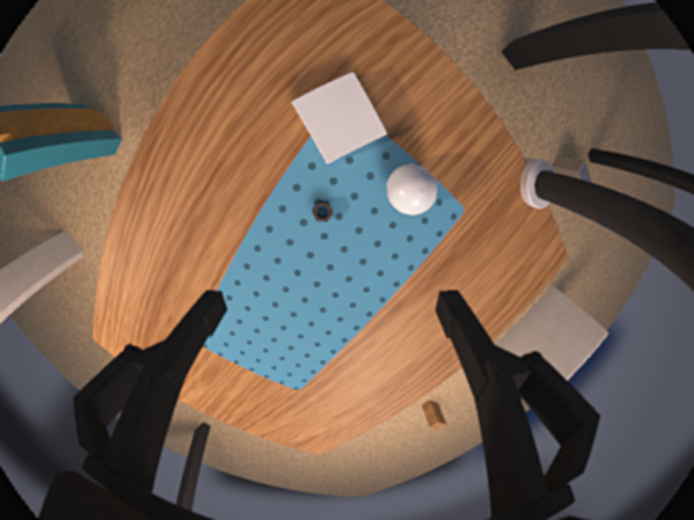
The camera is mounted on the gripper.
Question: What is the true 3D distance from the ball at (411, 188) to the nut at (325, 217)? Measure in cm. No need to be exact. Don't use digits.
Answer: Twelve centimetres

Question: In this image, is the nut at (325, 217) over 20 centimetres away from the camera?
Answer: Yes

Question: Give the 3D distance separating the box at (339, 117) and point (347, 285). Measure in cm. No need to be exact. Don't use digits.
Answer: Twenty-five centimetres

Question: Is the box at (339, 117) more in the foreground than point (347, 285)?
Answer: Yes

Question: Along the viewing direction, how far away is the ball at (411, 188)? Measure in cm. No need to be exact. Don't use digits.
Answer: Twenty-eight centimetres

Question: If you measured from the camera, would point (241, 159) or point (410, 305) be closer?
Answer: Point (241, 159)

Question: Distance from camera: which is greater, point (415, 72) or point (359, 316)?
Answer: Point (359, 316)

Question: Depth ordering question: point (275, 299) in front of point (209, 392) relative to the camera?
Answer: Yes

